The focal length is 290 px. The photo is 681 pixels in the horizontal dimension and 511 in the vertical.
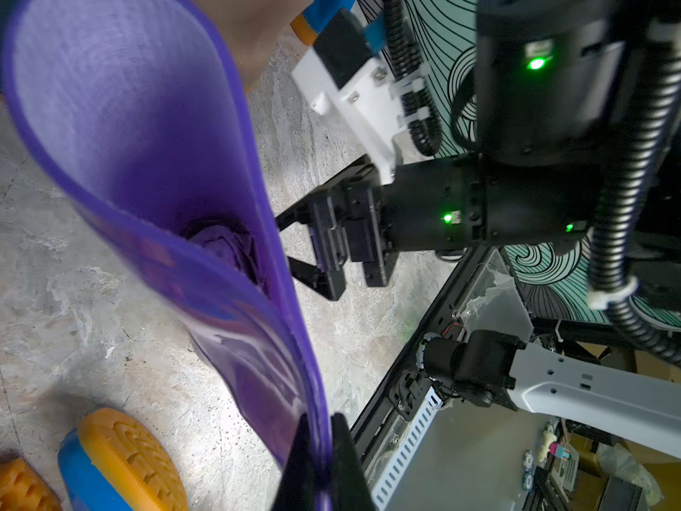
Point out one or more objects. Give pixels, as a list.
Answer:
- crumpled wad (224, 247)

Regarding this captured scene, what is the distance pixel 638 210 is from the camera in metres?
0.13

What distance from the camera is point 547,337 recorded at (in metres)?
0.71

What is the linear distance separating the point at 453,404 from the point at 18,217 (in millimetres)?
619

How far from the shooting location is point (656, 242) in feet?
0.44

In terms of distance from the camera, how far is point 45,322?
22.8cm

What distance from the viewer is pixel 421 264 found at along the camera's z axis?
494 millimetres

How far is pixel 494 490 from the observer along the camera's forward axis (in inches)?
22.43

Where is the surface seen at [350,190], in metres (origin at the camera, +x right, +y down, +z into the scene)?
(0.005, -0.035, 0.171)

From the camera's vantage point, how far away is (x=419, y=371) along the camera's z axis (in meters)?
0.46

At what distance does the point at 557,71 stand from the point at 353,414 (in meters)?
0.40

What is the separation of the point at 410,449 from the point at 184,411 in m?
0.34

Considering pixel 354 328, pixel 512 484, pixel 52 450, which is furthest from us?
pixel 512 484

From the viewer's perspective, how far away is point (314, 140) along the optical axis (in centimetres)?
39.4

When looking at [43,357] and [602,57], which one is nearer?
[602,57]

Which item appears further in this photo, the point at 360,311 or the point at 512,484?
the point at 512,484

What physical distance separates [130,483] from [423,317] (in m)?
0.42

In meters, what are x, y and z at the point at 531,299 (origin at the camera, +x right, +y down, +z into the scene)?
(0.450, 0.098, 0.708)
